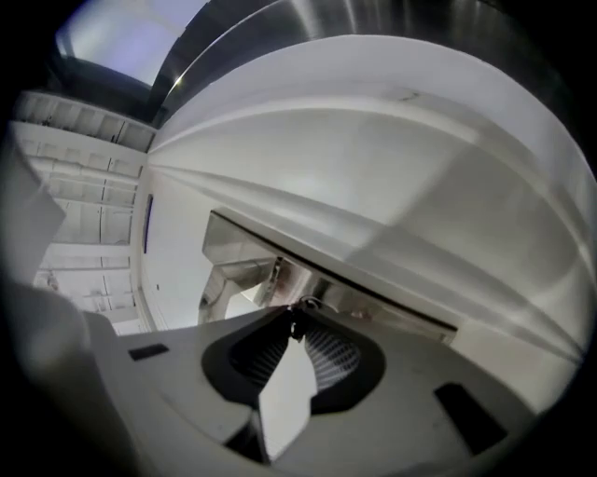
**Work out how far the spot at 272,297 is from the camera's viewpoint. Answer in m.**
0.137 m

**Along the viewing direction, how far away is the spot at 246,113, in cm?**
10.6 cm

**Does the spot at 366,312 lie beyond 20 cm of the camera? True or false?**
false

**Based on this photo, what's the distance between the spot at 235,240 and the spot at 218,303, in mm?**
81 mm

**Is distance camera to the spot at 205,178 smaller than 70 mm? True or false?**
false

